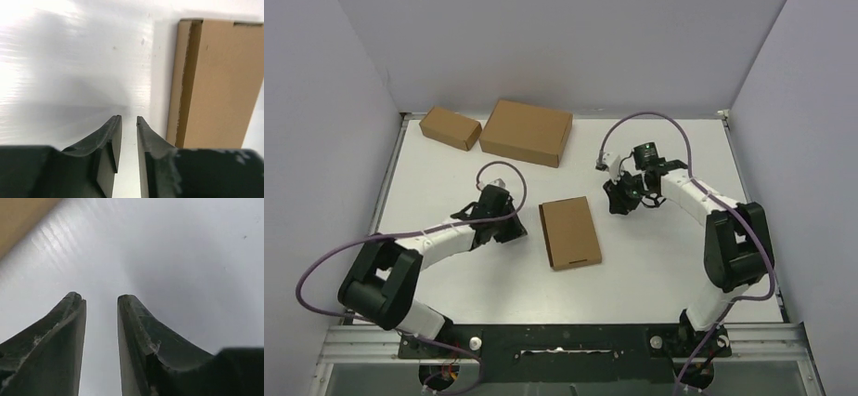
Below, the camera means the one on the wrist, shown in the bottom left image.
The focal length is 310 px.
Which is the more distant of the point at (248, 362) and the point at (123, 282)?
the point at (123, 282)

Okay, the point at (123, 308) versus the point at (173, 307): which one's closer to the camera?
the point at (123, 308)

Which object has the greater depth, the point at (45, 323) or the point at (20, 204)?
the point at (20, 204)

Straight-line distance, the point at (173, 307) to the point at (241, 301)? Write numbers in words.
four centimetres

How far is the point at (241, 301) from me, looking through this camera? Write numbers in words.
twenty-one centimetres

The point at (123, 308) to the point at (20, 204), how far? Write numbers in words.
ten centimetres

